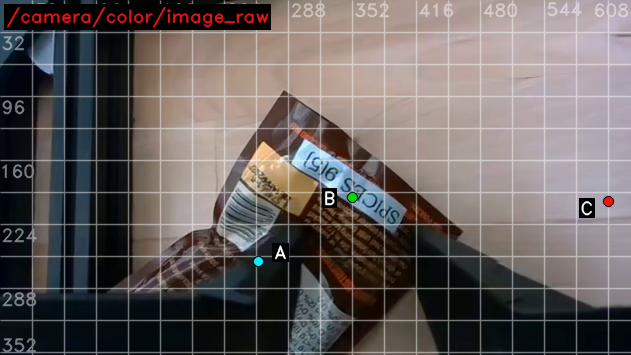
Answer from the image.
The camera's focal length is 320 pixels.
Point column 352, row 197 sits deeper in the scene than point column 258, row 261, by 2.7 centimetres.
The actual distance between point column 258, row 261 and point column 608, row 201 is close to 11.1 centimetres.
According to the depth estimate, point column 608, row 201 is 10.1 centimetres from the camera.
